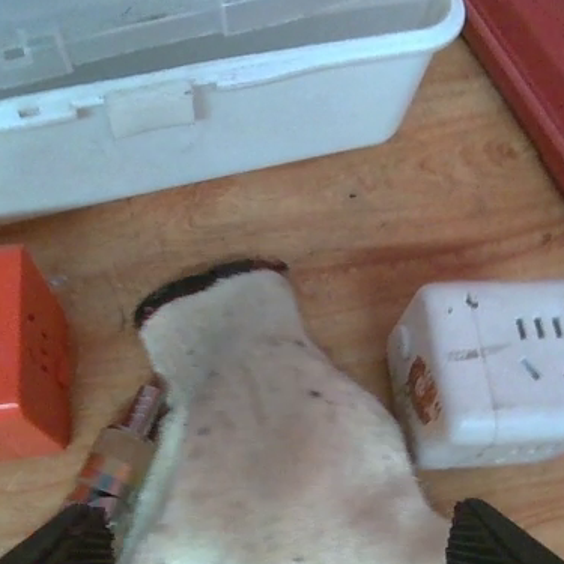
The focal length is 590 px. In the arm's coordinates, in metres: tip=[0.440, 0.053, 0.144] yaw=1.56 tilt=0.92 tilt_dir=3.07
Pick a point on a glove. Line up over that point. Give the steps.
Glove: at (285, 545)
Going straight down, the gripper lands at: (261, 562)
Offset right in the picture ≈ 0.006 m
Offset up in the picture ≈ 0.005 m
Picture right, in the arm's axes = (cos(yaw), sin(yaw)) = (cos(1.56), sin(1.56)) = (0.011, 1.000)
Picture up, in the arm's axes = (-sin(yaw), cos(yaw)) = (-1.000, 0.011)
Move = offset right × picture right + offset up × picture up = 0.006 × (0.011, 1.000) + 0.005 × (-1.000, 0.011) = (-0.005, 0.006) m
Target = tip + move = (0.440, 0.053) + (-0.005, 0.006) = (0.435, 0.059) m
Length of the move = √((-0.005)² + 0.006²) = 0.008 m
Lined up already (within 0.02 m)? 0.008 < 0.02, so yes
